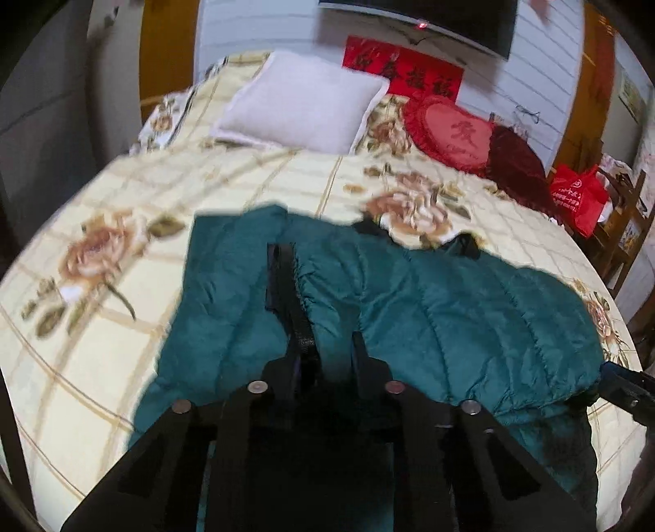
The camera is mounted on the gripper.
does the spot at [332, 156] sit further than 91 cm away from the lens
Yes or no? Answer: No.
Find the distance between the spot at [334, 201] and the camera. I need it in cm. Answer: 39.6 cm.
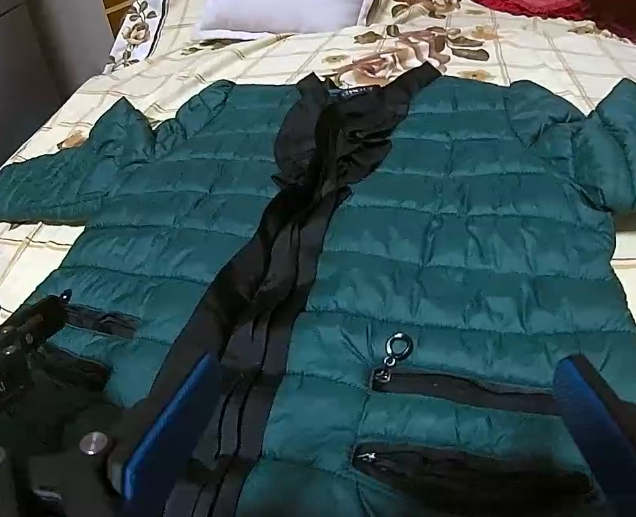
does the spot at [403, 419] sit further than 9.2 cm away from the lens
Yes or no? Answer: Yes.
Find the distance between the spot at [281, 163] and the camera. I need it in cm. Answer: 35.9 cm.
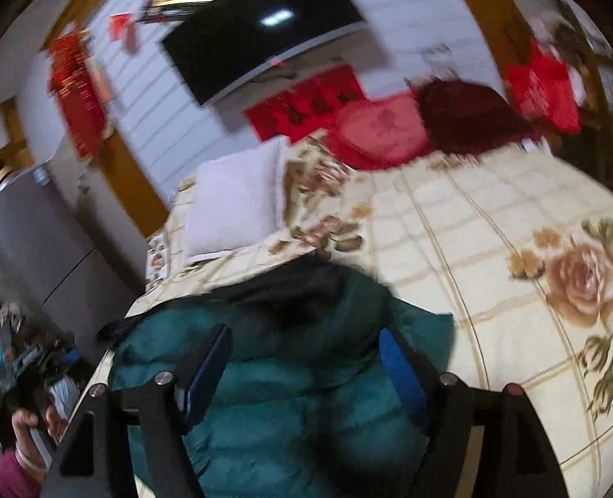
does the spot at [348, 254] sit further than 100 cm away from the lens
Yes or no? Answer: No.
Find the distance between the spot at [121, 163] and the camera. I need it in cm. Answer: 107.9 cm.
